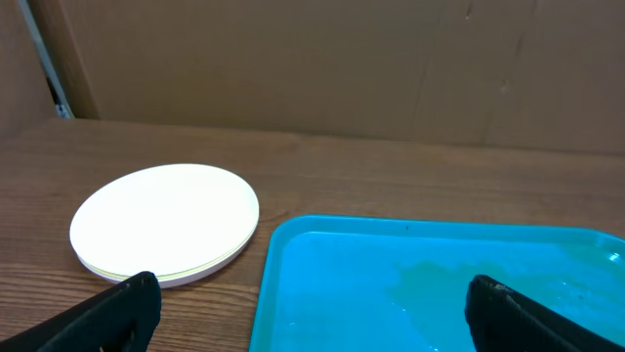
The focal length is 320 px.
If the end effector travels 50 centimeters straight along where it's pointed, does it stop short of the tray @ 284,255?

No

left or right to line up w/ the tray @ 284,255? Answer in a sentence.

The lateral correction needed for the tray @ 284,255 is to the left.

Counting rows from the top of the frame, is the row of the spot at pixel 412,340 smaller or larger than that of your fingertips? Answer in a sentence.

The row number is larger for the spot at pixel 412,340.

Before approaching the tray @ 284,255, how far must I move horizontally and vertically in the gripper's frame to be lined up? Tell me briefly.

Shift 3.0 centimeters to the left and 14.7 centimeters down.

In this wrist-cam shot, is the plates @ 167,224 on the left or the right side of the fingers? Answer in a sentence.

Horizontally, the plates @ 167,224 is offset from the gripper to the left.

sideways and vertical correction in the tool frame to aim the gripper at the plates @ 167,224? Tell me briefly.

Move 16.8 centimeters to the left and 13.7 centimeters down.

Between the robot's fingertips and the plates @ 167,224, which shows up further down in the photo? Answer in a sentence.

The robot's fingertips are further down in the photo.

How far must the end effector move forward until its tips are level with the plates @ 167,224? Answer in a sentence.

The gripper's remaining advance to be level with the plates @ 167,224 is 23.1 centimeters.

